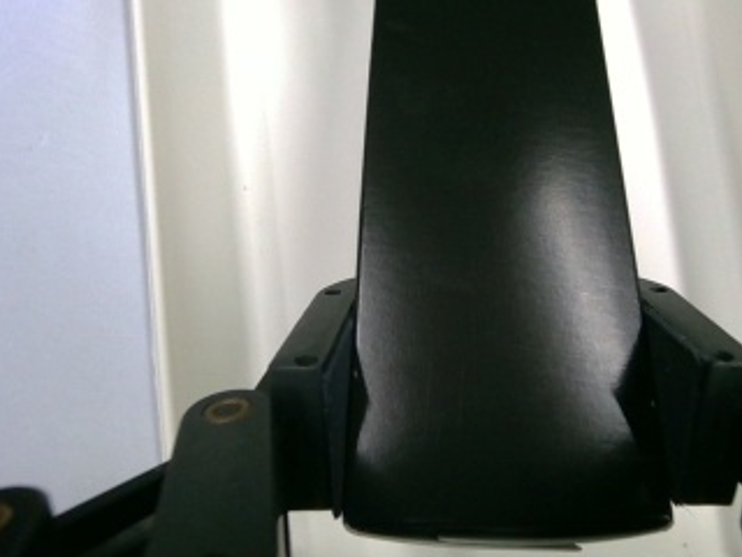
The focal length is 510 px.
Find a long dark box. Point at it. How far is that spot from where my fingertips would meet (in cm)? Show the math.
Where the fingertips would meet: at (488, 307), depth ≈ 11.2 cm
Long dark box: at (495, 451), depth ≈ 7.9 cm
Ahead = object depth − fingertip depth = 7.9 − 11.2 = -3.3 cm
Right of the fingertips ≈ -0.2 cm
Down from the fingertips ≈ 2.1 cm
Straight-line distance = √(ahead² + right² + down²) = √((-3.3)² + (-0.2)² + 2.1²) = 3.9 cm
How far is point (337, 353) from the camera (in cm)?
7.7
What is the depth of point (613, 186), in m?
0.091
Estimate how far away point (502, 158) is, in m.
0.092
